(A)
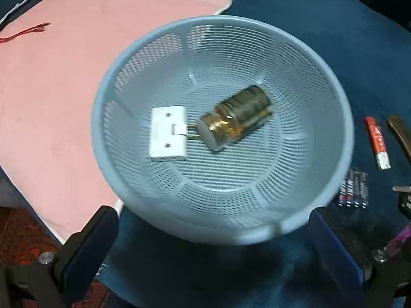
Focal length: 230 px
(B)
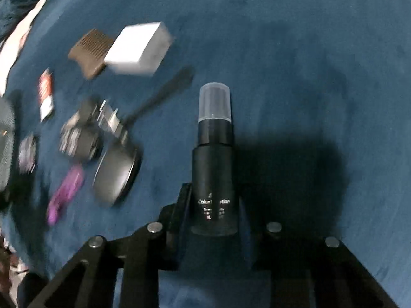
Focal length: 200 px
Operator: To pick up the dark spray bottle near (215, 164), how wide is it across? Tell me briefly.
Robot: Edge to edge, the dark spray bottle near (215, 164) spans 2.4 centimeters.
